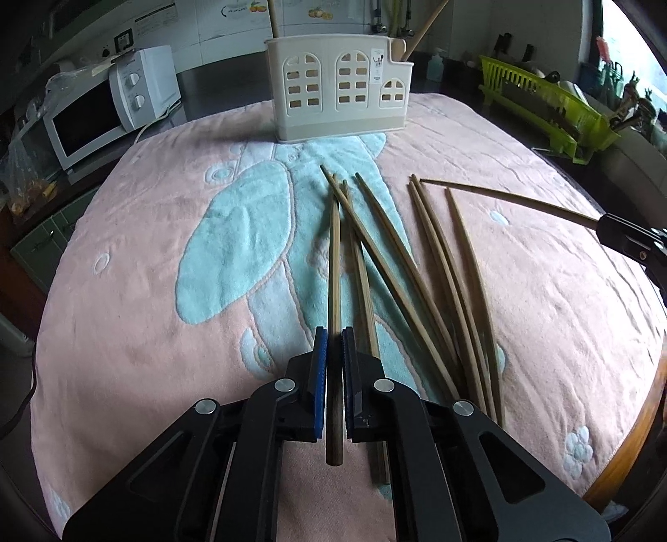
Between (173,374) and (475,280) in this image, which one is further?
(475,280)

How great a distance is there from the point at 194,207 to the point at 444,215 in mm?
238

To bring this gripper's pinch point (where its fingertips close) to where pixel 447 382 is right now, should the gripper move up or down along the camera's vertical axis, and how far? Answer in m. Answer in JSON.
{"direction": "down", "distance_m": 0.028}

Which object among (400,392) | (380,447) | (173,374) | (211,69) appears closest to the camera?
(400,392)

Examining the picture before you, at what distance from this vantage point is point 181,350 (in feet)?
0.448

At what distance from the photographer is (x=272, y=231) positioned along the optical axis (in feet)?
0.659

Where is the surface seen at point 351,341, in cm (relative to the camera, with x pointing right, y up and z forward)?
(0.7, -3.1, 10.7)

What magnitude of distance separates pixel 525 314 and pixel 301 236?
184mm

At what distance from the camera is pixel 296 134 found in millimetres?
299

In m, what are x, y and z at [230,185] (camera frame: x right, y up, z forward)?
(-0.110, 0.087, 0.242)

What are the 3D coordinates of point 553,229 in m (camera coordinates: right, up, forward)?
(0.245, 0.045, 0.210)

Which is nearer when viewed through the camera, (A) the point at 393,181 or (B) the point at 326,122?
(A) the point at 393,181

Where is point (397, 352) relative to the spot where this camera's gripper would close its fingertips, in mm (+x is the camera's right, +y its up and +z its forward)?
(36, -14, 11)

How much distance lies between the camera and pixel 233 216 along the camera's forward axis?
0.212 m

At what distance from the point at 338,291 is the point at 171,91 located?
93.6 centimetres

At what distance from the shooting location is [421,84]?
0.727 m

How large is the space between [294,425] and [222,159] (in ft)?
1.038

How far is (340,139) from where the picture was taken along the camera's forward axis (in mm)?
305

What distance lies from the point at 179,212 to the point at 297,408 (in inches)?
9.05

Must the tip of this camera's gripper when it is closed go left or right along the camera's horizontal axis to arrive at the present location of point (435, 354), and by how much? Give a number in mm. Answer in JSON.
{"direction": "right", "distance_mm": 58}

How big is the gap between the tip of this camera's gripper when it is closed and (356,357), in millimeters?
38

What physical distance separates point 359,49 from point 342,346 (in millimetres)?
319

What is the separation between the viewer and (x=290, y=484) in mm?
94

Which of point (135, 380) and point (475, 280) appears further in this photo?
point (475, 280)

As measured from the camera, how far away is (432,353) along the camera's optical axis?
137 millimetres

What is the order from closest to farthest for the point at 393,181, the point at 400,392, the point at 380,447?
the point at 400,392 → the point at 380,447 → the point at 393,181

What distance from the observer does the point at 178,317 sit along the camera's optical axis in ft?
0.494
